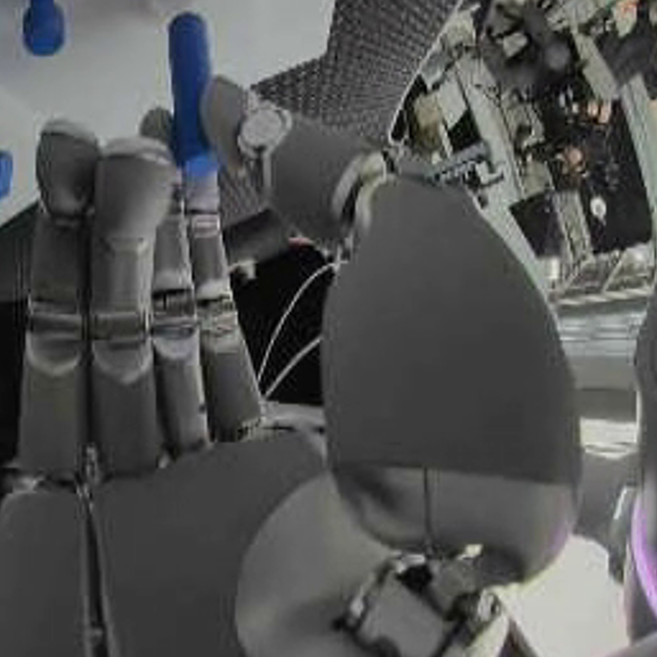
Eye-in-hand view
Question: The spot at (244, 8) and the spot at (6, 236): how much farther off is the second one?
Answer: 7.5 cm.

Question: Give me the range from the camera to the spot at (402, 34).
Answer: 22.4 cm.

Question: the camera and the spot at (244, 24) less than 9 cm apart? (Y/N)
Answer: N.

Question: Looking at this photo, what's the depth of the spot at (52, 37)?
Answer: 6.0 cm.

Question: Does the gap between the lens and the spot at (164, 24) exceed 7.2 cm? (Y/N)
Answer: Y.

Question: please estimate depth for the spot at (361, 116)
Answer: 36.5 cm.

